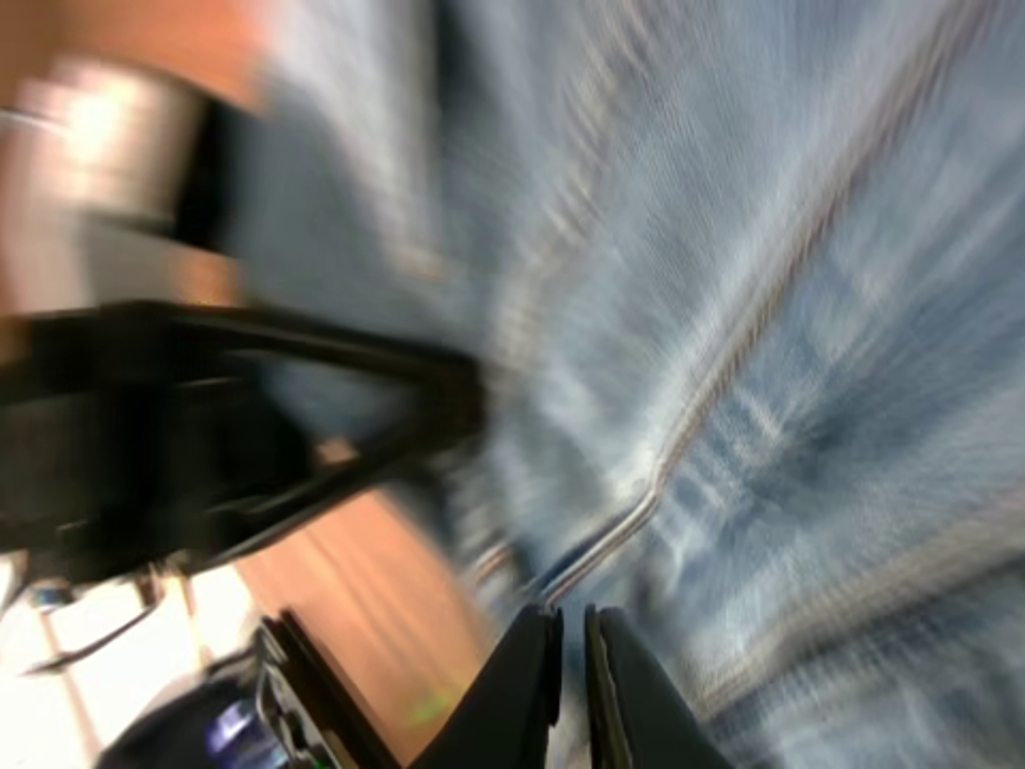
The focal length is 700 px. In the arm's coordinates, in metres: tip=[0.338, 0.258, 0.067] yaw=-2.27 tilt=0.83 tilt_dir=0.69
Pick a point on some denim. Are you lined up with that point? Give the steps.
Denim: pixel (827, 246)
Spot straight below the gripper: (827, 487)
Error right in the image ≈ -0.005 m
Error up in the image ≈ 0.048 m
Image right, in the arm's axes = (cos(yaw), sin(yaw)) = (cos(-2.27), sin(-2.27)) = (-0.644, -0.765)
Image up, in the arm's axes = (-sin(yaw), cos(yaw)) = (0.765, -0.644)
Move = error right · image right + error up · image up = -0.005 · (-0.644, -0.765) + 0.048 · (0.765, -0.644) = (0.040, -0.027) m
Goal = tip + move = (0.338, 0.258) + (0.040, -0.027) = (0.378, 0.231) m
Length of the move = √(0.040² + (-0.027)²) = 0.048 m
Lined up (within 0.02 m)? 0.048 ≥ 0.02, so no
